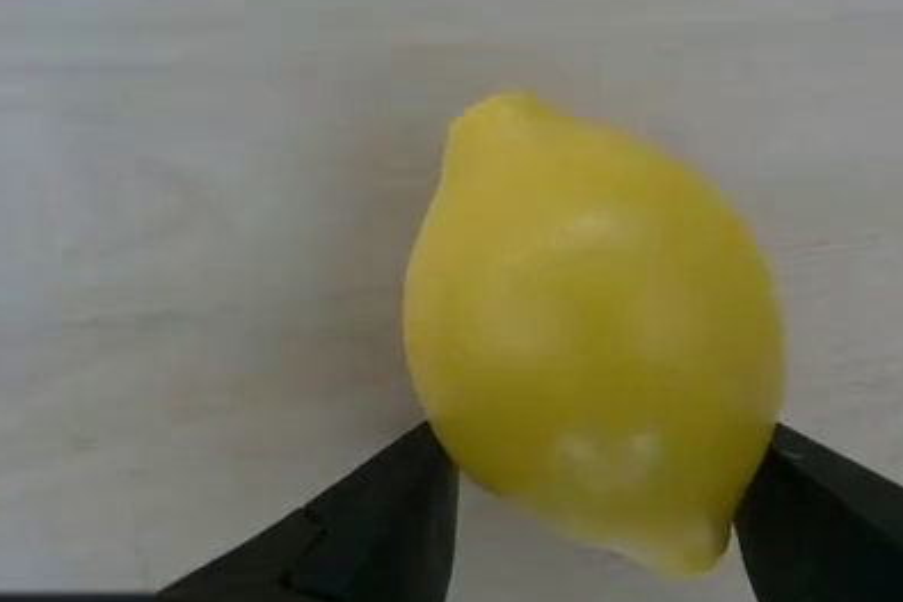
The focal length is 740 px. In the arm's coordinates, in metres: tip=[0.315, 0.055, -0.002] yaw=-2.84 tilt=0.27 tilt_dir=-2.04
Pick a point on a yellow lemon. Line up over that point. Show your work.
Yellow lemon: at (595, 333)
Spot straight below the gripper: (575, 445)
Gap right in the picture ~ -0.004 m
Gap up in the picture ~ 0.020 m
Picture right, in the arm's axes = (cos(yaw), sin(yaw)) = (cos(-2.84), sin(-2.84)) = (-0.955, -0.297)
Picture up, in the arm's axes = (-sin(yaw), cos(yaw)) = (0.297, -0.955)
Move = gap right * picture right + gap up * picture up = -0.004 * (-0.955, -0.297) + 0.020 * (0.297, -0.955) = (0.010, -0.018) m
New position = tip + move = (0.315, 0.055) + (0.010, -0.018) = (0.325, 0.037) m
Distance to move = sqrt(0.010**2 + (-0.018)**2) = 0.021 m
Lined up already (within 0.02 m)? 0.021 >= 0.02, so no
